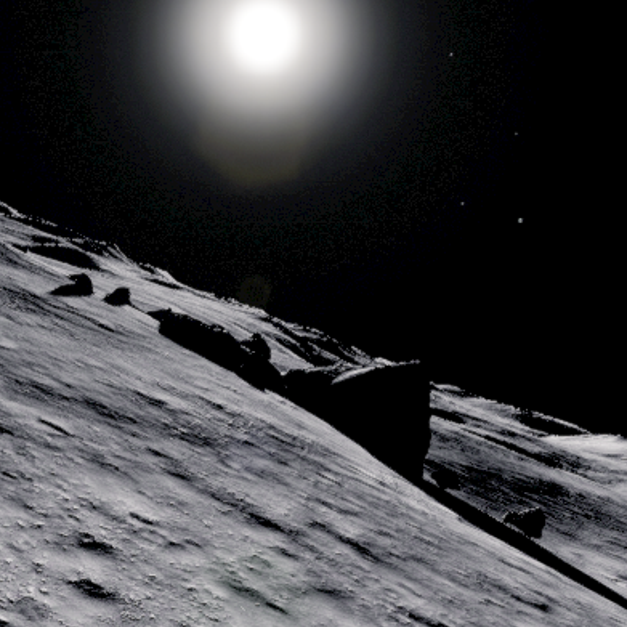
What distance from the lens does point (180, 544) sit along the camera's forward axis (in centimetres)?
774

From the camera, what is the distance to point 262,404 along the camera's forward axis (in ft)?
77.7

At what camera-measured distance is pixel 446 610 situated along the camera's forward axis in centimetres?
950

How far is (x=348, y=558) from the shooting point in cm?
998

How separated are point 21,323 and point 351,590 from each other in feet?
56.4

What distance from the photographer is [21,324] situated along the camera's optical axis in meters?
19.3

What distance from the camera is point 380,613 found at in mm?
8302

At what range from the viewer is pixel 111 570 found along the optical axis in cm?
627

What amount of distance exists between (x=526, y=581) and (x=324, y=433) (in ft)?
40.7

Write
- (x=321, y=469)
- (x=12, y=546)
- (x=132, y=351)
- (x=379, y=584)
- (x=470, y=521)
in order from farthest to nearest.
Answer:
1. (x=132, y=351)
2. (x=470, y=521)
3. (x=321, y=469)
4. (x=379, y=584)
5. (x=12, y=546)

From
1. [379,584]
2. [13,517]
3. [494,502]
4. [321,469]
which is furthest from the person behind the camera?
[494,502]

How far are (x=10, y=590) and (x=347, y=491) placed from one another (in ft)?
36.2

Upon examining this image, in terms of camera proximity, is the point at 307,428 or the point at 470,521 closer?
the point at 470,521

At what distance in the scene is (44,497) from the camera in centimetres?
733

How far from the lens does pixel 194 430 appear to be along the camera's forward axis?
14577mm

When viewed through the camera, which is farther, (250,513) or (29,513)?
(250,513)

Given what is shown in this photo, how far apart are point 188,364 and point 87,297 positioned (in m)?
13.5

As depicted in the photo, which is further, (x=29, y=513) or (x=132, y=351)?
(x=132, y=351)

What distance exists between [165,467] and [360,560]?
4539 millimetres

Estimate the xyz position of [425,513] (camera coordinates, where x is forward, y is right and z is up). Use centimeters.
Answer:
(1631, 351, -648)

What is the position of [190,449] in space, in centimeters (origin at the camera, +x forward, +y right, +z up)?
(1265, -320, -357)

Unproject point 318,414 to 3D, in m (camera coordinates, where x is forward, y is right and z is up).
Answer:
(33.35, 0.19, -6.81)

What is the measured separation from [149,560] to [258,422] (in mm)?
12655
